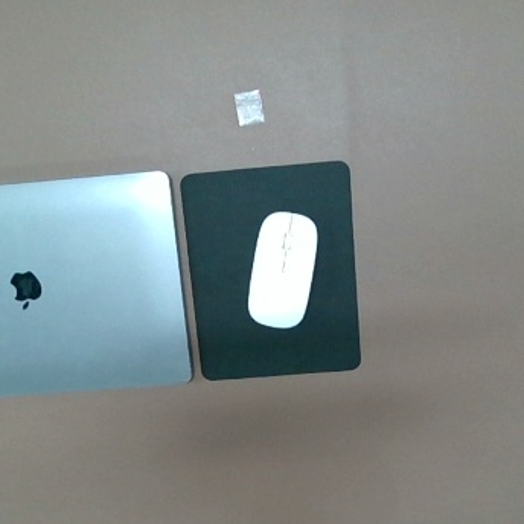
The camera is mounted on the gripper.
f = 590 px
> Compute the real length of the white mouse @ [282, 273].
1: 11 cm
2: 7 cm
1
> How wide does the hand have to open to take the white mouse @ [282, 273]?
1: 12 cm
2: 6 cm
2
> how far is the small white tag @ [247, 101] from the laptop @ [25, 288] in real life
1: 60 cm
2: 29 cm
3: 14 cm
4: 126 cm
2
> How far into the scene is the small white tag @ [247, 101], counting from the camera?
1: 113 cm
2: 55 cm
2
